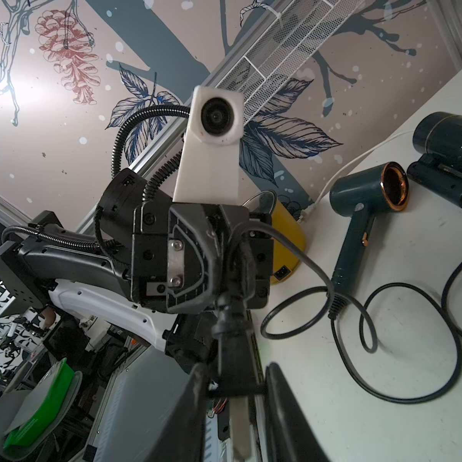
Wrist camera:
gripper tip distance to the dark teal blow dryer at (367, 200)	414 millimeters
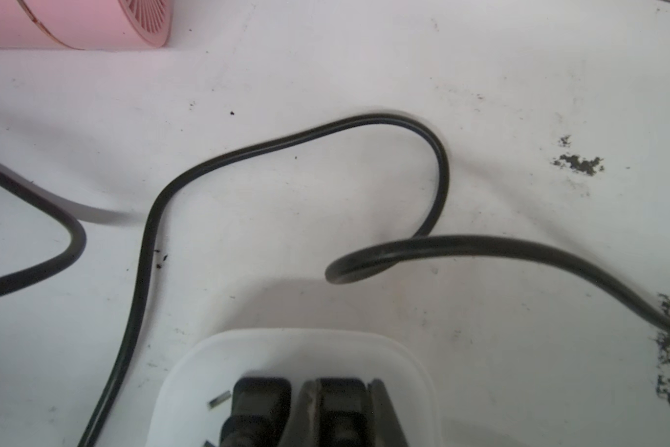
gripper tip distance to the black plug at (341, 402)	10 millimeters
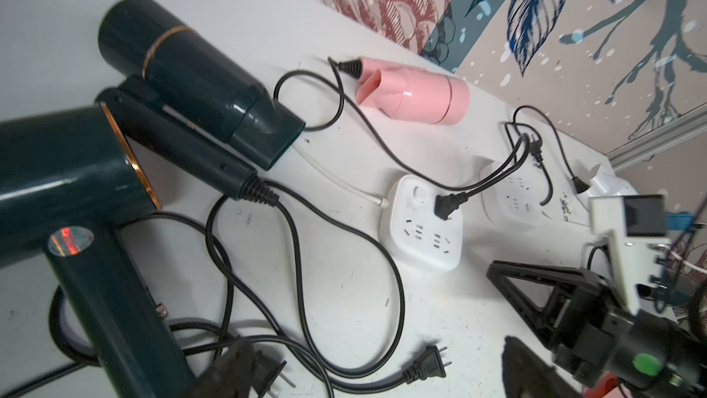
gripper tip distance to the loose plug at (268, 374)	154 millimeters
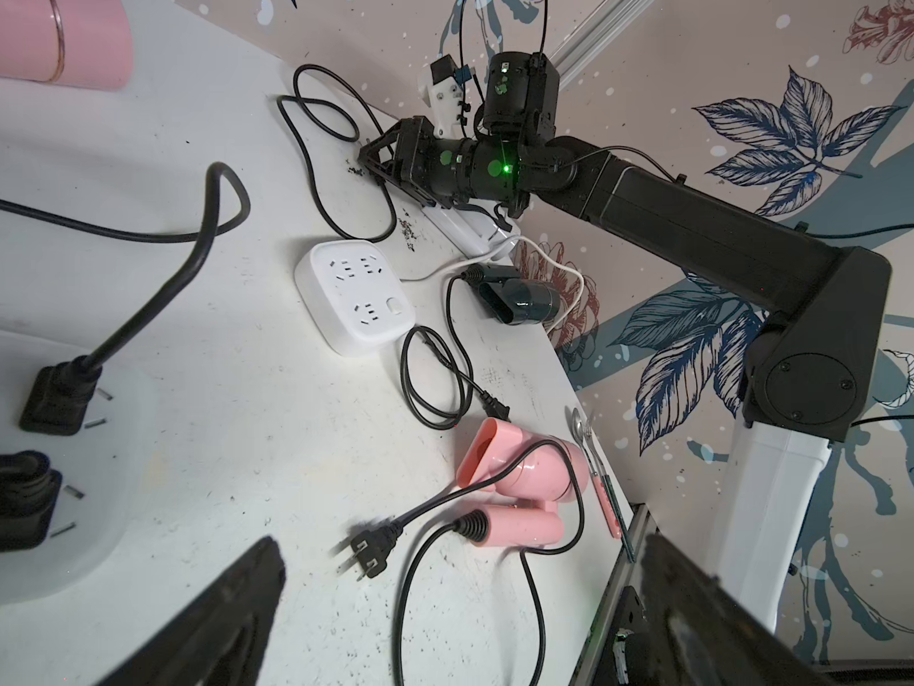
gripper tip distance to the white power strip	272 millimeters
